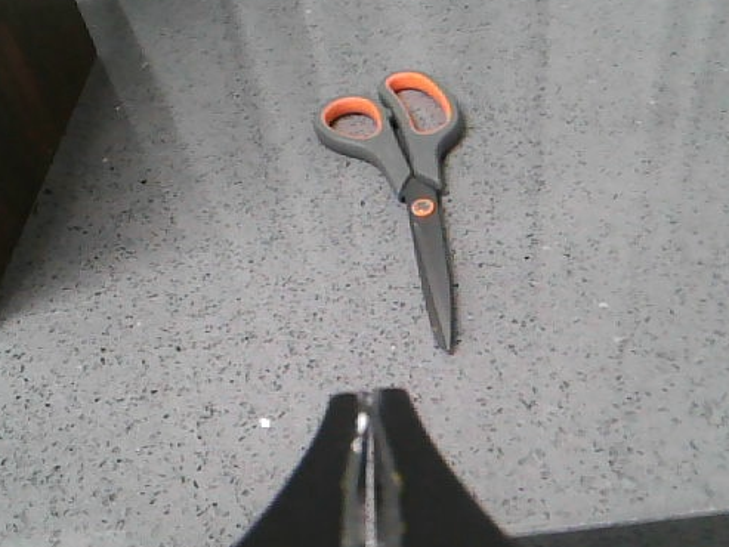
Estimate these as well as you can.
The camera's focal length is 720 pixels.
Pixel (595, 439) sits 261 mm from the camera.
From the viewpoint of this photo, pixel (111, 436) is 291 mm away.
In camera coordinates, pixel (31, 531) has a depth of 268 mm.
Along the camera's viewing axis, pixel (108, 135) is 440 mm out.
The depth of pixel (649, 522) is 240 mm.
Pixel (320, 364) lies at roughly 301 mm from the camera.
From where the picture was taken, pixel (43, 346) is about 328 mm away.
The distance of pixel (320, 364) from pixel (649, 522) is about 134 mm.
